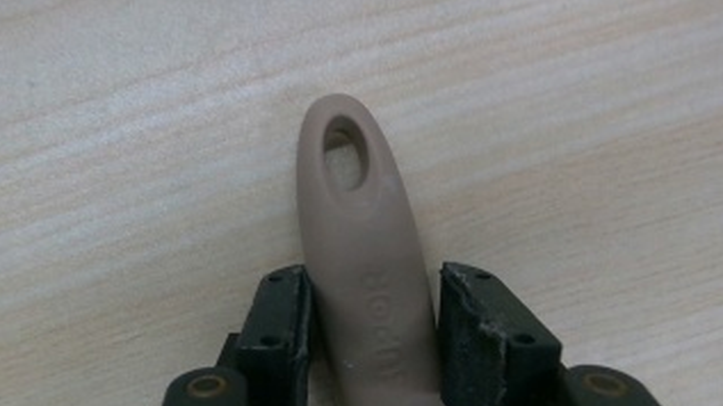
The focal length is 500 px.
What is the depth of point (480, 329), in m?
0.078
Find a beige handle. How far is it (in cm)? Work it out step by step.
Location: (361, 240)
Edge pixels: (325, 334), (431, 309)
Span in pixels = sqrt((431 - 325)^2 + (334 - 309)^2) = 109 px
Actual span: about 2.1 cm
Distance = focal length * actual span / span in pixels = 500 * 2.1 / 109 = 9.6 cm
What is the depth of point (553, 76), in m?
0.117
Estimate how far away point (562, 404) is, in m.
0.068
